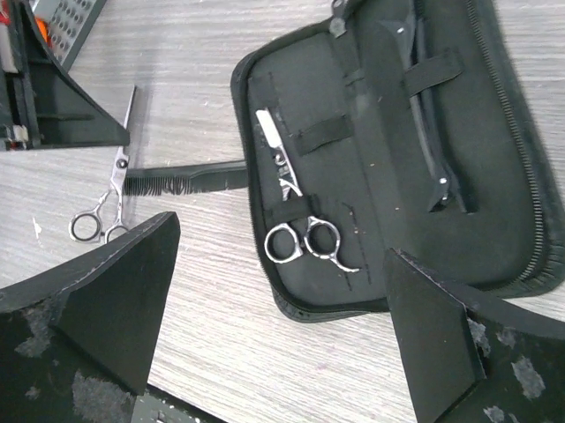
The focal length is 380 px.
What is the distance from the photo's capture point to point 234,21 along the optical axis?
0.323 metres

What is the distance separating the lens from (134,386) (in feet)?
0.375

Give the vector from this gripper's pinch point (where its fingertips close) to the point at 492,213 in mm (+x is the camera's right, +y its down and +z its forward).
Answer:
(113, -16, 49)

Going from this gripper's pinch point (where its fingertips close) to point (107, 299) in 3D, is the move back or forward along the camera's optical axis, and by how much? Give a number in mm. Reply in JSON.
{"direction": "back", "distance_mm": 53}

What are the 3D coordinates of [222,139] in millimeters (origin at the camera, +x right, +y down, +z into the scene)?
(-50, -60, 320)

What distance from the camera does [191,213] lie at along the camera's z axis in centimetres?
32.8

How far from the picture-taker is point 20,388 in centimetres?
6.6

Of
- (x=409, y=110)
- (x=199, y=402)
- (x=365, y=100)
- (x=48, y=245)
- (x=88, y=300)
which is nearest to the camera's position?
(x=88, y=300)

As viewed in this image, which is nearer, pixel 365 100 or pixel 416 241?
pixel 416 241

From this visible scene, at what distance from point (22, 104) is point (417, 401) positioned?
29.0 cm

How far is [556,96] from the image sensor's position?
22.6cm

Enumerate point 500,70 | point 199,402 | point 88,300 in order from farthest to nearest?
point 199,402 > point 500,70 > point 88,300

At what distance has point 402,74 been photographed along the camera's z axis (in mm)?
238

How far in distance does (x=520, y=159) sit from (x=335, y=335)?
0.534ft

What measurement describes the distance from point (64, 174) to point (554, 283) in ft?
1.391

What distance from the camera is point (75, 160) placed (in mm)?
391

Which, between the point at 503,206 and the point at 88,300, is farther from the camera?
the point at 503,206

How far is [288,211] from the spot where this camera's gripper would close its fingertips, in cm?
12.8

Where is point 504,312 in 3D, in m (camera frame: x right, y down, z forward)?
(0.048, 0.022, 0.082)

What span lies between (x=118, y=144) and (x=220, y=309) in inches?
6.48

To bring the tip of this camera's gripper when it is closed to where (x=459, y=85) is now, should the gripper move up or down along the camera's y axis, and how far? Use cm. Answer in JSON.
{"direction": "up", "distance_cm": 8.6}

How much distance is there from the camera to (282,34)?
304mm

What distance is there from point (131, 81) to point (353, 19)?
0.219m

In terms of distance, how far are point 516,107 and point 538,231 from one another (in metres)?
0.061

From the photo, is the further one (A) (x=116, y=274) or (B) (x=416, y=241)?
(B) (x=416, y=241)

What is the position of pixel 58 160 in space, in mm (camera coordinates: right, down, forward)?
(-237, -54, 401)

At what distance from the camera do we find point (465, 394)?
0.083 m
